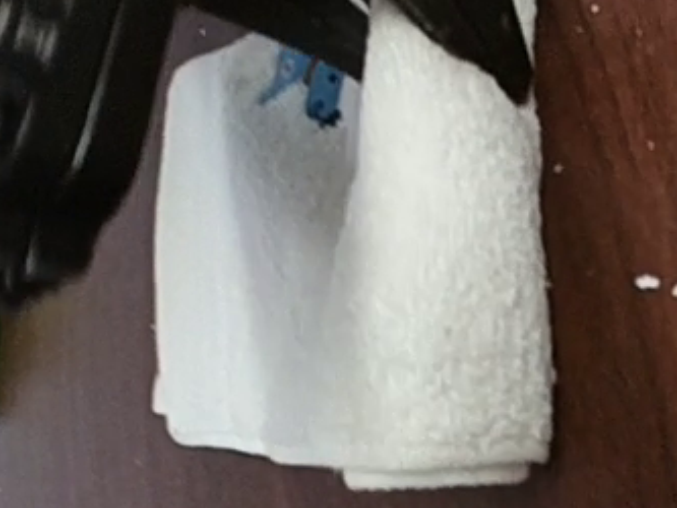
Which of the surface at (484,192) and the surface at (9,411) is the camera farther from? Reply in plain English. The surface at (9,411) is further away.
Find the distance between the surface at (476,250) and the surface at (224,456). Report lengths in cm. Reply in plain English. Close to 13.5 centimetres.
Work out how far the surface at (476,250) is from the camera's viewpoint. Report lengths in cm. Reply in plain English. I'd estimate 12.1 centimetres.
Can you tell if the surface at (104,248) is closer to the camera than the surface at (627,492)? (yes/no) No
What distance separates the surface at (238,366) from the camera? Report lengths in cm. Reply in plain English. 20.4 centimetres from the camera.
